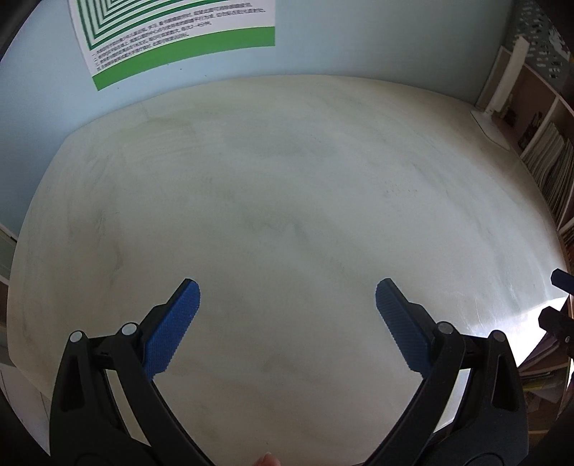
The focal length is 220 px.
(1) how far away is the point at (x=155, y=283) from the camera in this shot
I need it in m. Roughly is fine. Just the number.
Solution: 0.20
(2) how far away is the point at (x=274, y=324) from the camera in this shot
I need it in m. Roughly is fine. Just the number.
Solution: 0.19
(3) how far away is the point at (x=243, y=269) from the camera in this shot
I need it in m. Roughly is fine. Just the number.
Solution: 0.21
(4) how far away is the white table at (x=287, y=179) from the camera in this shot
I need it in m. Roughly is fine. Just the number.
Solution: 0.27
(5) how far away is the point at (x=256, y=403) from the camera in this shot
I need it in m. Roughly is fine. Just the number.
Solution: 0.15
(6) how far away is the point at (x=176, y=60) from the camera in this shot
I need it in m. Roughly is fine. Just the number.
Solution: 0.35
